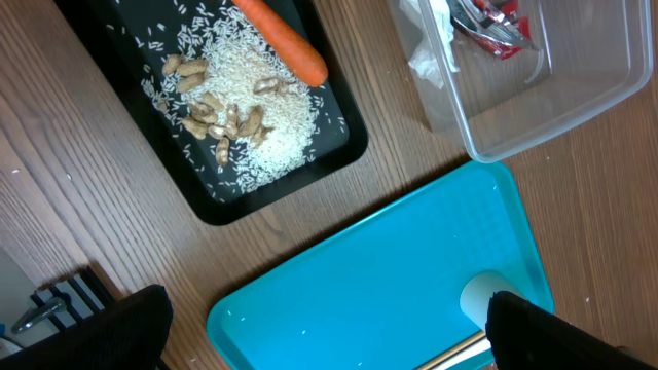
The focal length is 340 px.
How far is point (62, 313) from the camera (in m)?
0.347
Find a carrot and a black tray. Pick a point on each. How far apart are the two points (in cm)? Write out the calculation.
Carrot: at (300, 57), depth: about 31.0 cm
Black tray: at (220, 206), depth: about 35.9 cm
Gap in the image plane: about 16.8 cm
Depth gap = 35.9 - 31.0 = 4.9 cm
Total distance = sqrt(gap in the image plane^2 + depth gap^2) = sqrt(16.8^2 + 4.9^2) = 17.5 cm
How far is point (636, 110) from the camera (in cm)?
42.6
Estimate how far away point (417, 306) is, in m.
0.448
